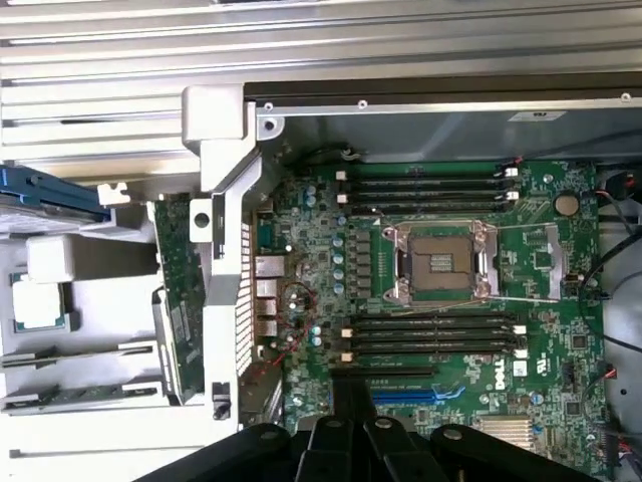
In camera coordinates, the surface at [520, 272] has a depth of 14 in.
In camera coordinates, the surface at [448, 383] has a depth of 14 in.
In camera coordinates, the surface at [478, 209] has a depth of 14 in.
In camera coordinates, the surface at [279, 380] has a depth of 13 in.
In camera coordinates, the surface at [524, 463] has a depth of 3 in.
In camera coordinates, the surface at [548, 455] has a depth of 14 in.
